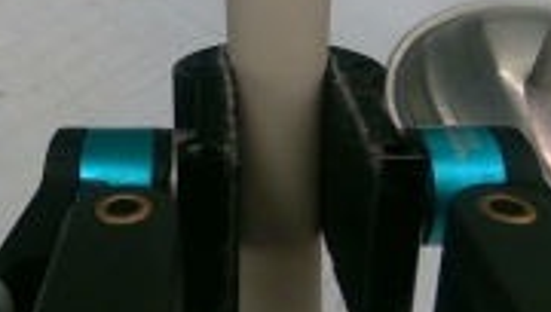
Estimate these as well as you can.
(1) What depth does the camera see the pale shaft at 277,65 at? Tell me briefly.
Solution: Close to 9 centimeters.
(2) What depth does the camera see point 234,160 at? Tell me briefly.
Solution: Close to 8 centimeters.
(3) What depth does the camera see point 249,68 at? Tell me briefly.
Solution: Close to 9 centimeters.
